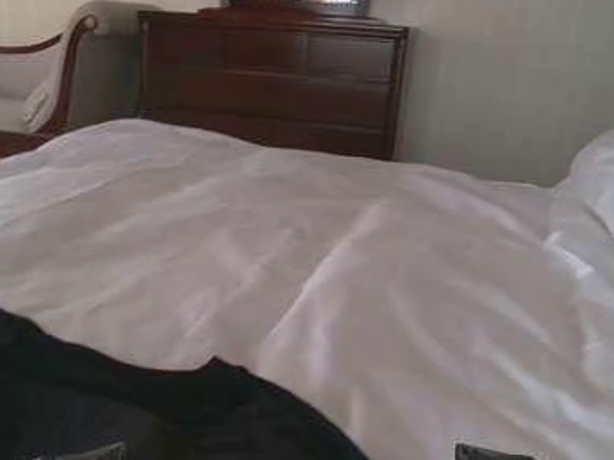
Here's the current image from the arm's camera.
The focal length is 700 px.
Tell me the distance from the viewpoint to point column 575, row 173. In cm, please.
About 137.3 centimeters.

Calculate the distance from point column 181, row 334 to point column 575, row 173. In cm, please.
It comes to 100.3 centimeters.

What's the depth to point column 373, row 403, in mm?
About 538 millimeters.

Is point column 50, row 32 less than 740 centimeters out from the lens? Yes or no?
Yes

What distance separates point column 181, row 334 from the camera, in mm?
Roughly 605 millimeters.

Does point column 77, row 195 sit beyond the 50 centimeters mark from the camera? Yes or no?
Yes

